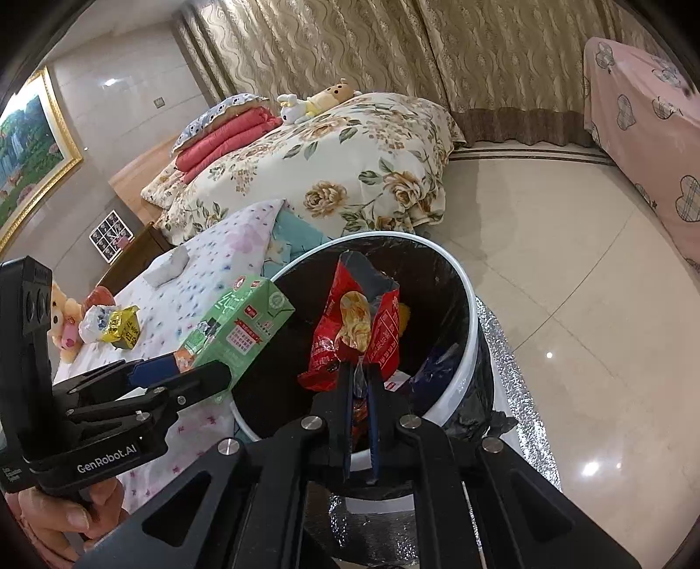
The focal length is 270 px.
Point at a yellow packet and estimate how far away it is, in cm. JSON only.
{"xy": [127, 331], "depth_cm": 25.6}
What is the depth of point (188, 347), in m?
0.157
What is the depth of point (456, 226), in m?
0.949
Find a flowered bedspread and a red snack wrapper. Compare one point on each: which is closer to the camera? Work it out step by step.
Flowered bedspread: pixel (365, 164), depth ≈ 68.6 cm
Red snack wrapper: pixel (355, 275), depth ≈ 15.6 cm
Depths: 15.6 < 68.6
Closer to the camera: red snack wrapper
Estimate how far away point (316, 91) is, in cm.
149.2
